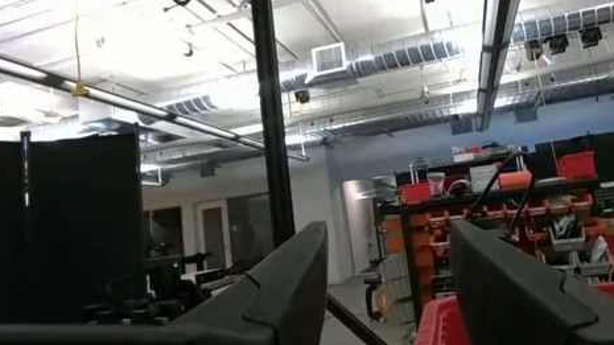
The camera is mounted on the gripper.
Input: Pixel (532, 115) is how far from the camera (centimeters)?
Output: 479.1 centimeters.
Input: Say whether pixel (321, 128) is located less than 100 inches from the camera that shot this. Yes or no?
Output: no
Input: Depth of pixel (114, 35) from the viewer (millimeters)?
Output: Close to 3706 millimeters.
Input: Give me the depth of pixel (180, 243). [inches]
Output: Depth: 222.1 inches.
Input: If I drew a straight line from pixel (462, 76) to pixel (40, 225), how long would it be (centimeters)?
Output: Best guess: 409.0 centimeters.
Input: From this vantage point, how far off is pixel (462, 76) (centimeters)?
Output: Maybe 460.5 centimeters.
